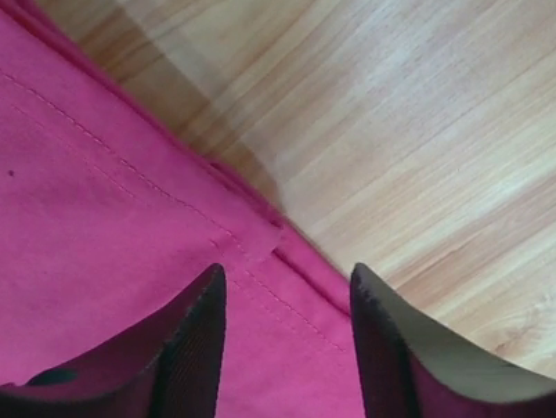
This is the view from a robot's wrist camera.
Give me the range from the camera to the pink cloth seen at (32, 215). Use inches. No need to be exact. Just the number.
6
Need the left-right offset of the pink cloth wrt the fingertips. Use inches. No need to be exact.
left 3
